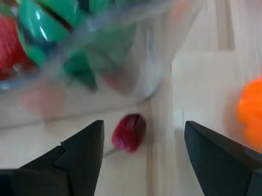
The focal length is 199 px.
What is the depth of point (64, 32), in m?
0.086
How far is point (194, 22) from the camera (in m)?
0.145
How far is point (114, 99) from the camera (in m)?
0.136
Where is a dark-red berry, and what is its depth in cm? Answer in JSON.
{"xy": [130, 132], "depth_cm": 11.7}
